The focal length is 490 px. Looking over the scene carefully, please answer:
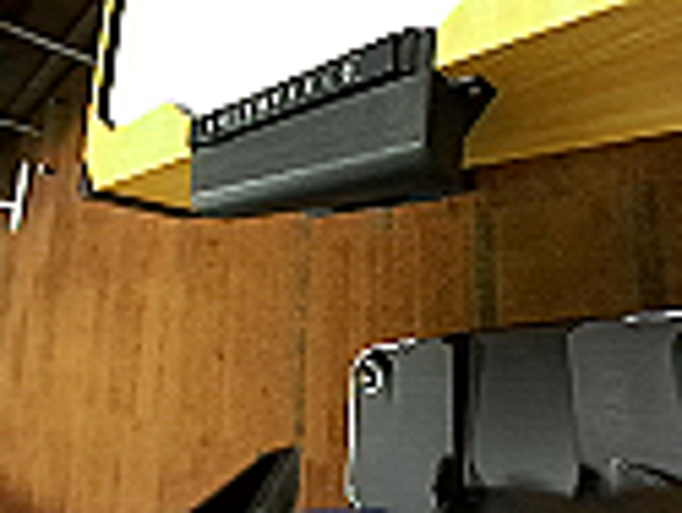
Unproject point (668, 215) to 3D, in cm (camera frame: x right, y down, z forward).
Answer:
(57.5, -7.2, 82.2)

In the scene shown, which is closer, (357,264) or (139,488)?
(357,264)

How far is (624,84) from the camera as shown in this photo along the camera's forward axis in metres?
0.236

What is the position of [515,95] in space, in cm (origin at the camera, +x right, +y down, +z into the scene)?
(9.5, -8.8, 26.2)

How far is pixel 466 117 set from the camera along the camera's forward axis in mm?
268

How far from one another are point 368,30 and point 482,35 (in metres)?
0.075

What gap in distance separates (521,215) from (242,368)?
1114 millimetres

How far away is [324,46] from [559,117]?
147 mm

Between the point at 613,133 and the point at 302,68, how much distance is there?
204 mm

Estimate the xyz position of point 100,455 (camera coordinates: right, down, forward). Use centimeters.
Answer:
(-119.6, 100.2, 257.7)

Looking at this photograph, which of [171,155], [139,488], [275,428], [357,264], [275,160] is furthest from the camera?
[139,488]

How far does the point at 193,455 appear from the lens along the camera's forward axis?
189.8 cm

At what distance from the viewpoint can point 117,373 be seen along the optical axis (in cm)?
255.6

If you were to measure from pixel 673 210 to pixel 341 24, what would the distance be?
30.87 inches

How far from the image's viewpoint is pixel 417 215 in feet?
4.046

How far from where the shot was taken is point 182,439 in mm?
1981

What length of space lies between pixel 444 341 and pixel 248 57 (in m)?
0.600

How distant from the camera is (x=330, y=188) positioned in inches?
11.37

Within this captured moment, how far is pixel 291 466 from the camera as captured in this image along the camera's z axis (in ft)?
0.436

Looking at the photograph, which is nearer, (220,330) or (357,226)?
(357,226)

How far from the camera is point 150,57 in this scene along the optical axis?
515mm

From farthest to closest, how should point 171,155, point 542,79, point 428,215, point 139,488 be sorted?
point 139,488 → point 428,215 → point 171,155 → point 542,79

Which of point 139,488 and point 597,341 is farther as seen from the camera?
point 139,488
